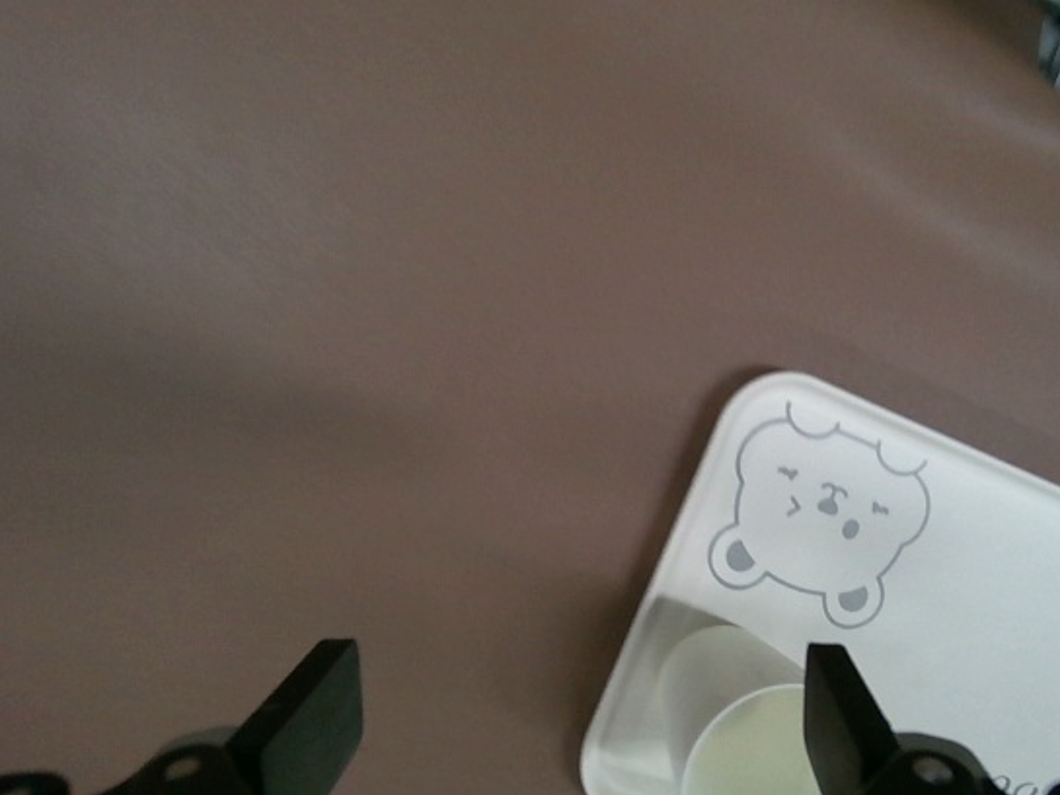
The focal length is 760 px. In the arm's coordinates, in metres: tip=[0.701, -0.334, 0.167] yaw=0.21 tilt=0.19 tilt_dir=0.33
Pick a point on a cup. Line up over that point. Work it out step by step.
Cup: pixel (751, 778)
Spot straight below the gripper: (531, 516)
Error right in the picture ≈ 0.070 m
Error up in the picture ≈ -0.080 m
Picture right, in the arm's axes = (cos(yaw), sin(yaw)) = (cos(0.21), sin(0.21)) = (0.978, 0.208)
Picture up, in the arm's axes = (-sin(yaw), cos(yaw)) = (-0.208, 0.978)
Move = error right · picture right + error up · picture up = 0.070 · (0.978, 0.208) + (-0.080) · (-0.208, 0.978) = (0.085, -0.064) m
Goal = tip + move = (0.701, -0.334) + (0.085, -0.064) = (0.786, -0.398) m
Length of the move = √(0.085² + (-0.064)²) = 0.106 m
Already lined up (within 0.02 m)? 0.106 ≥ 0.02, so no
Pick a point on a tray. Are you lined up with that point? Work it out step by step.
Tray: pixel (1033, 587)
Spot straight below the gripper: (531, 516)
Error right in the picture ≈ 0.251 m
Error up in the picture ≈ -0.051 m
Picture right, in the arm's axes = (cos(yaw), sin(yaw)) = (cos(0.21), sin(0.21)) = (0.978, 0.208)
Picture up, in the arm's axes = (-sin(yaw), cos(yaw)) = (-0.208, 0.978)
Move = error right · picture right + error up · picture up = 0.251 · (0.978, 0.208) + (-0.051) · (-0.208, 0.978) = (0.256, 0.002) m
Goal = tip + move = (0.701, -0.334) + (0.256, 0.002) = (0.957, -0.332) m
Length of the move = √(0.256² + 0.002²) = 0.256 m
Lined up (within 0.02 m)? 0.256 ≥ 0.02, so no
